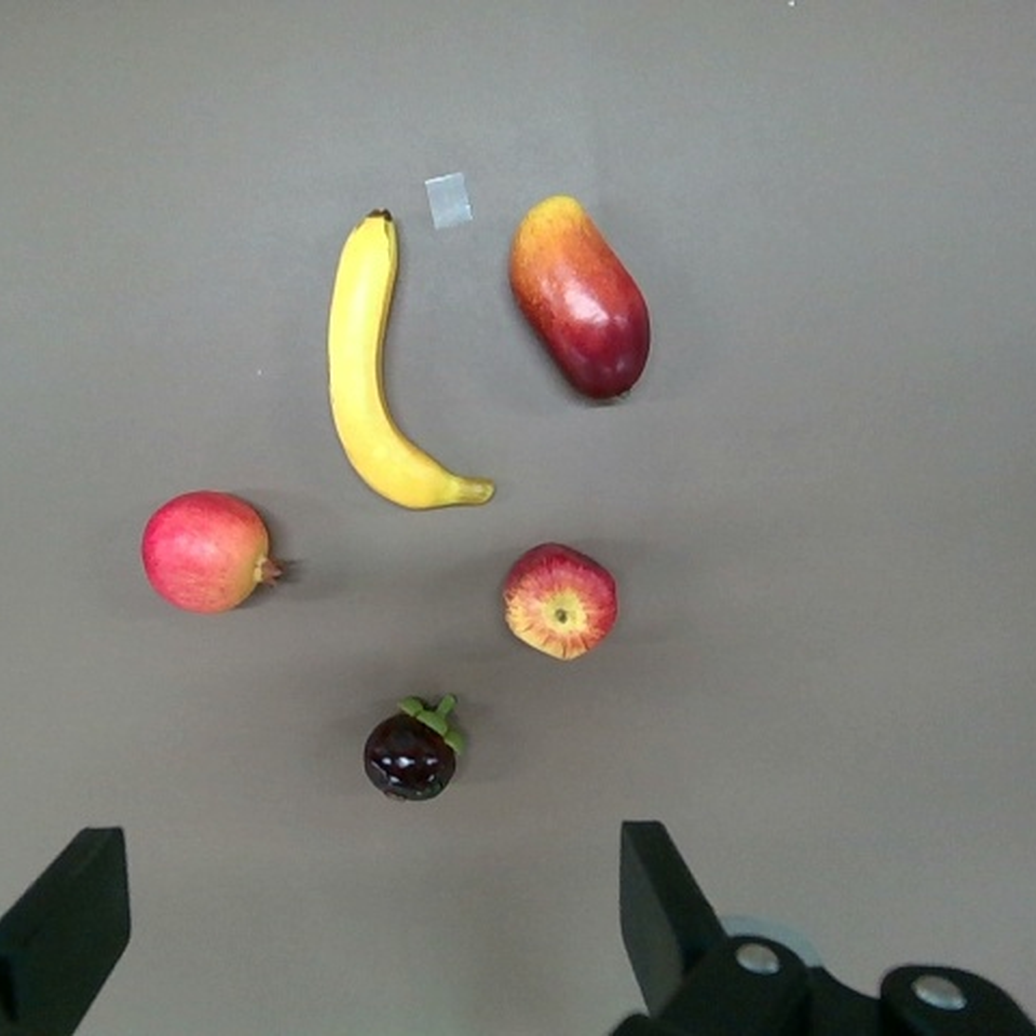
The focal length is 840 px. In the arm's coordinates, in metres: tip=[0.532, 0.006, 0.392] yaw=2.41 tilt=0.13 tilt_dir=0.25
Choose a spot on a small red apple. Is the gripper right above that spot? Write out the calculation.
Small red apple: pixel (557, 592)
Spot straight below the gripper: (460, 504)
Offset right in the image ≈ 0.060 m
Offset up in the image ≈ -0.047 m
Image right, in the arm's axes = (cos(yaw), sin(yaw)) = (cos(2.41), sin(2.41)) = (-0.744, 0.668)
Image up, in the arm's axes = (-sin(yaw), cos(yaw)) = (-0.668, -0.744)
Move = offset right × image right + offset up × image up = 0.060 × (-0.744, 0.668) + (-0.047) × (-0.668, -0.744) = (-0.013, 0.075) m
Target = tip + move = (0.532, 0.006) + (-0.013, 0.075) = (0.519, 0.081) m
Distance to move = √((-0.013)² + 0.075²) = 0.076 m
Lined up (within 0.02 m)? 0.076 ≥ 0.02, so no
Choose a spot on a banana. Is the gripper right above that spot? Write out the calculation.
Banana: pixel (389, 462)
Spot straight below the gripper: (460, 504)
Offset right in the image ≈ -0.044 m
Offset up in the image ≈ 0.029 m
Image right, in the arm's axes = (cos(yaw), sin(yaw)) = (cos(2.41), sin(2.41)) = (-0.744, 0.668)
Image up, in the arm's axes = (-sin(yaw), cos(yaw)) = (-0.668, -0.744)
Move = offset right × image right + offset up × image up = -0.044 × (-0.744, 0.668) + 0.029 × (-0.668, -0.744) = (0.013, -0.051) m
Target = tip + move = (0.532, 0.006) + (0.013, -0.051) = (0.545, -0.045) m
Distance to move = √(0.013² + (-0.051)²) = 0.053 m
Lined up (within 0.02 m)? 0.053 ≥ 0.02, so no
